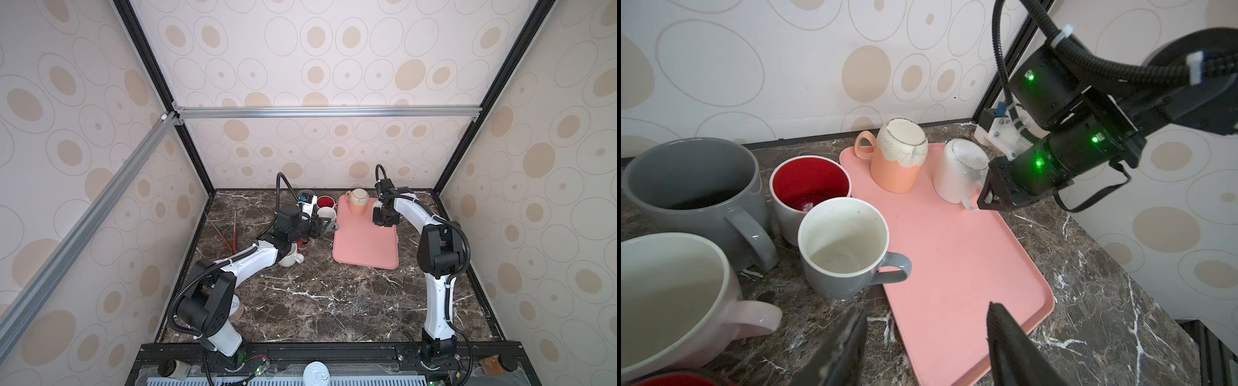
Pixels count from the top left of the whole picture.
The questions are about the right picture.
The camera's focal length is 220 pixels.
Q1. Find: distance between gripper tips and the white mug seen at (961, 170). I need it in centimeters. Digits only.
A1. 30.1

